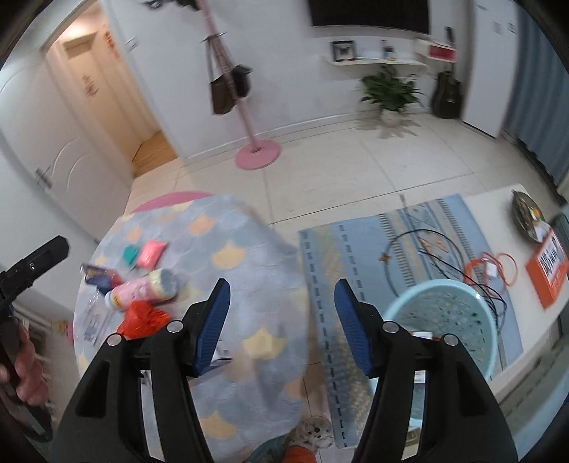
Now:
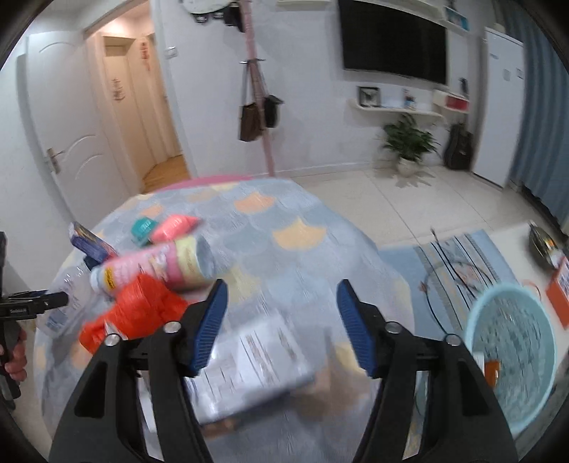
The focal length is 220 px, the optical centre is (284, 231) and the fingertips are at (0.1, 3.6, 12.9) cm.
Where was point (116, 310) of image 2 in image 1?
[124, 323]
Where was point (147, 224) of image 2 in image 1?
[132, 251]
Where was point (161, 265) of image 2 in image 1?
[143, 293]
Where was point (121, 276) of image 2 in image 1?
[123, 300]
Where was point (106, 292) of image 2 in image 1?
[117, 309]
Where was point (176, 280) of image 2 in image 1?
[153, 300]
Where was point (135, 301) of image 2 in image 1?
[133, 317]
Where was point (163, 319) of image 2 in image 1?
[153, 326]
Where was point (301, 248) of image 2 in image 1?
[229, 266]
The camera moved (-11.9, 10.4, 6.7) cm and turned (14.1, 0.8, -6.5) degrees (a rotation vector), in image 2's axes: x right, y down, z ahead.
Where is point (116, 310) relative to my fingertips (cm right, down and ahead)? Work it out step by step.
Match in image 1: (124, 323)
Lens distortion: too large to triangulate
Depth: about 13.5 cm
Right of the camera: about -14.1 cm
Down from the camera: about 6.6 cm
From the fingertips = (right, down, depth) - fingertips = (-14.1, 6.6, 13.5) - (0.1, 3.6, 12.9) = (-14.2, 3.0, 0.6) cm
Between the fingers? no
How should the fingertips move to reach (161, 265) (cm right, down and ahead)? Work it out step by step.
Match in image 1: (143, 293)
Lens distortion: too large to triangulate
Depth: about 18.4 cm
Right of the camera: about -11.6 cm
Down from the camera: about 3.2 cm
From the fingertips = (right, down, depth) - fingertips = (-11.6, 3.2, 18.4) - (0.1, 3.6, 12.9) = (-11.7, -0.4, 5.5) cm
Between the fingers? no
